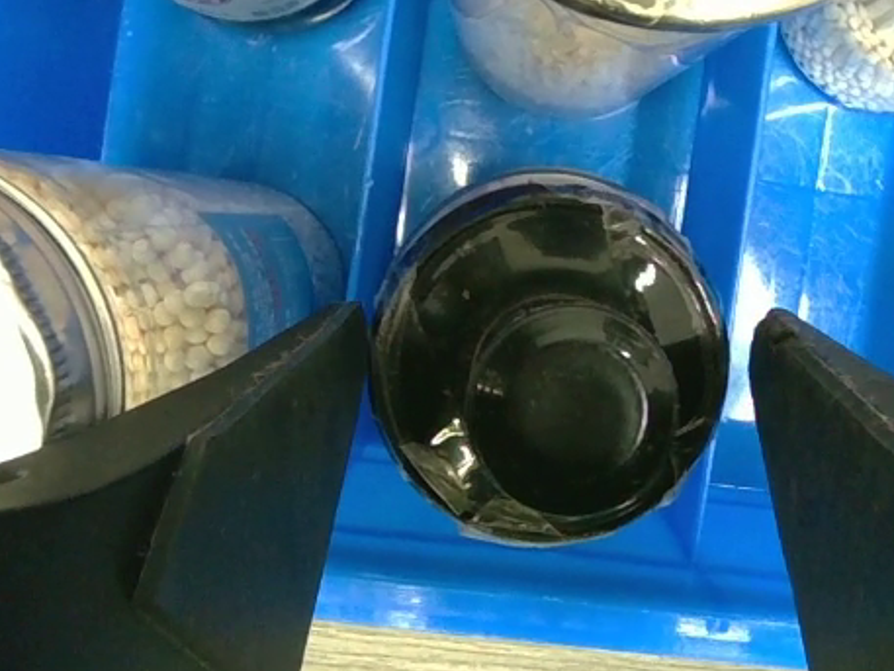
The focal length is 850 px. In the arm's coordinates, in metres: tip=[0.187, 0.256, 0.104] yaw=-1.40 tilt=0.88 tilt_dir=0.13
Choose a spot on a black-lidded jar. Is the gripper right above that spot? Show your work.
Black-lidded jar: pixel (552, 343)
Where the gripper would land: (551, 328)
Offset right in the image ≈ -0.001 m
Offset up in the image ≈ 0.003 m
Image right, in the arm's axes = (cos(yaw), sin(yaw)) = (cos(-1.40), sin(-1.40)) = (0.170, -0.985)
Image up, in the arm's axes = (-sin(yaw), cos(yaw)) = (0.985, 0.170)
Move = offset right × image right + offset up × image up = -0.001 × (0.170, -0.985) + 0.003 × (0.985, 0.170) = (0.003, 0.001) m
Goal = tip + move = (0.187, 0.256) + (0.003, 0.001) = (0.190, 0.257) m
Distance to move = √(0.003² + 0.001²) = 0.003 m
Lined up (within 0.02 m)? 0.003 < 0.02, so yes
